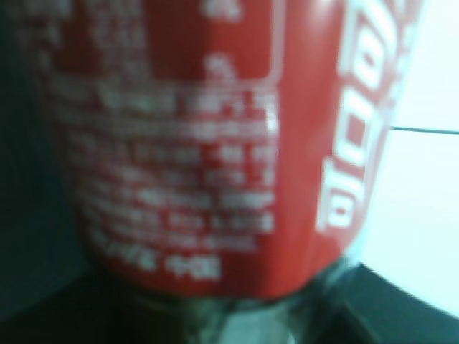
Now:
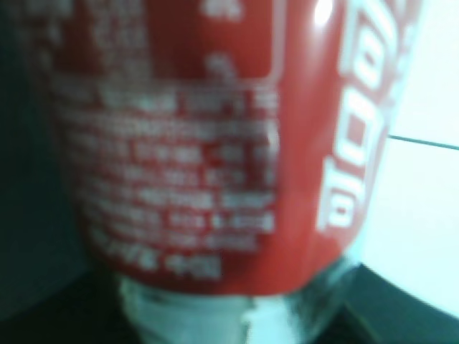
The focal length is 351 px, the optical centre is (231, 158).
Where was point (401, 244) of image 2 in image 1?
[422, 240]
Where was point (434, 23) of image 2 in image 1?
[434, 14]
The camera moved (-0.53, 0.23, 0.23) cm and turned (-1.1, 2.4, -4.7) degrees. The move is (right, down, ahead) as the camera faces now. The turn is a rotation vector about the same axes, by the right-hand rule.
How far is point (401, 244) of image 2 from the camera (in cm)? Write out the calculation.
Same point in image 1: (422, 240)
Lens distortion: small
With the camera's turn undone = (422, 240) rotated by (1.1, -2.4, 4.7) degrees = (396, 246)
Parallax in x = 396 - 401 = -5 px, too small to triangulate
Estimated depth: about 42.5 cm
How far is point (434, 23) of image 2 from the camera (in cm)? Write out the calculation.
Same point in image 1: (434, 14)
Lens distortion: small
With the camera's turn undone = (434, 14) rotated by (1.1, -2.4, 4.7) degrees = (427, 26)
Parallax in x = 427 - 434 = -7 px, too small to triangulate
Estimated depth: about 38.5 cm
